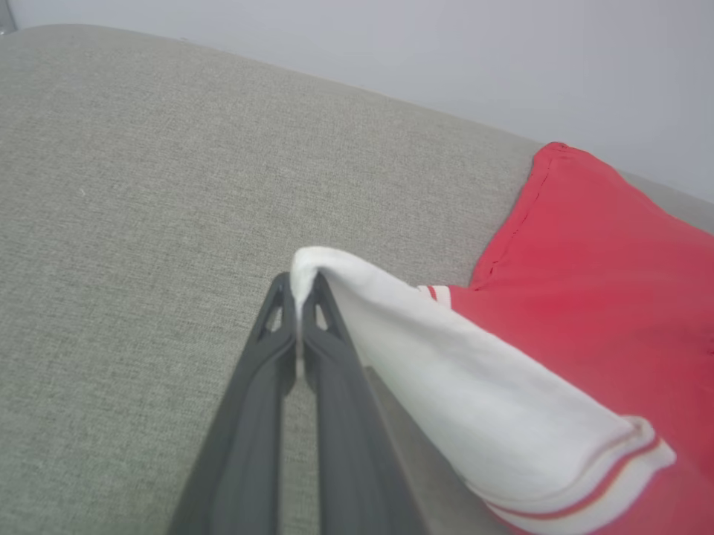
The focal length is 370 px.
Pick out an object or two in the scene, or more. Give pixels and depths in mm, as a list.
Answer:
- bare pale wall [364,44]: 497 mm

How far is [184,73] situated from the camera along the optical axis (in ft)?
0.987

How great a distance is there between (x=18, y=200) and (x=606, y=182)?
0.456 meters

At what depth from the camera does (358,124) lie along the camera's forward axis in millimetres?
317

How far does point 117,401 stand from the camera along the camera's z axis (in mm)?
141

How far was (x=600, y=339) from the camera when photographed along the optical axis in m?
0.228

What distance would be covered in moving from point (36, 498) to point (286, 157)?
22.5cm

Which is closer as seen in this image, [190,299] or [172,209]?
[190,299]

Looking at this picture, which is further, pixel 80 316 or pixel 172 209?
pixel 172 209

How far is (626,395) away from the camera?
0.208 metres

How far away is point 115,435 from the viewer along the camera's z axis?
135 mm

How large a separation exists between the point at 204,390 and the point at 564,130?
2.076 feet

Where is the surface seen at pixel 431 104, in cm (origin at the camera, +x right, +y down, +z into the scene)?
(11.1, -24.6, 55.5)

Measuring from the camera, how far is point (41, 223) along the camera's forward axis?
172 mm

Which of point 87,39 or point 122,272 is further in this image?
point 87,39

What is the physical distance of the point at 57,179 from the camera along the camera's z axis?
19.2 cm

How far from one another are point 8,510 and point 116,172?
0.174m

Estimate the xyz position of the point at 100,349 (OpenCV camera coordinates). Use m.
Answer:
(-0.112, 0.036, 0.149)
